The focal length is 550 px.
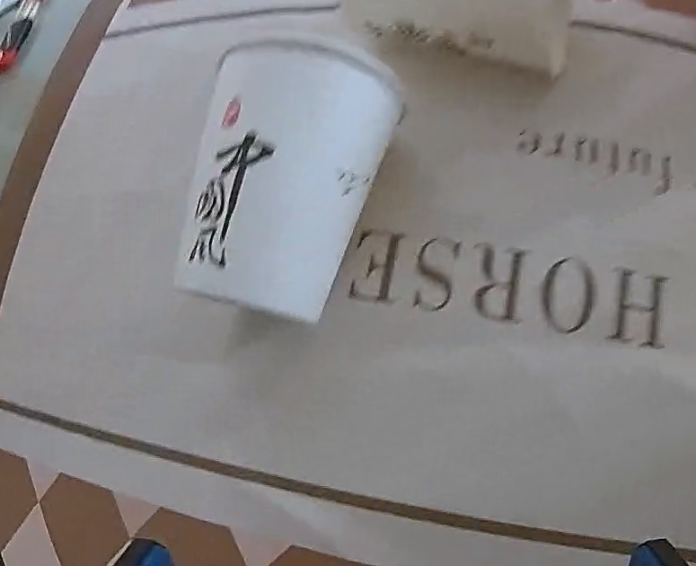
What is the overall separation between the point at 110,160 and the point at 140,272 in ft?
0.24

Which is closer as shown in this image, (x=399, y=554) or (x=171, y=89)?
(x=399, y=554)

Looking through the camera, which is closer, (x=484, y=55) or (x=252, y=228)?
(x=252, y=228)

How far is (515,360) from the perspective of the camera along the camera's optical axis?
0.624 ft

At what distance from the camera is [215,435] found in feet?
0.69

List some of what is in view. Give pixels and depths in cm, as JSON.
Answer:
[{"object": "printed cloth", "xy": [573, 402], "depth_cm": 18.1}]

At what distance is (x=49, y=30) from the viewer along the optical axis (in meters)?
0.33

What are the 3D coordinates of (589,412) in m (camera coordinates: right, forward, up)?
(0.086, 0.178, -0.044)

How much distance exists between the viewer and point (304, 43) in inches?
6.60

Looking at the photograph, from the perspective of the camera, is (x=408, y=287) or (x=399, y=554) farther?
(x=408, y=287)

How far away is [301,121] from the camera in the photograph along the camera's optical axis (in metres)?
0.17

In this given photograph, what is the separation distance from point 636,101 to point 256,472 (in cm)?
22.3

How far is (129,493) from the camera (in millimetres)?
211

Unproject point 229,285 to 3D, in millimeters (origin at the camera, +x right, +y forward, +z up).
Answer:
(-37, 168, 0)

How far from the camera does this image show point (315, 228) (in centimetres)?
17.5

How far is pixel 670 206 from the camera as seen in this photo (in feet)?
0.63

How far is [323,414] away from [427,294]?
59mm

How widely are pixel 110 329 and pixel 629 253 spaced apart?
8.76 inches
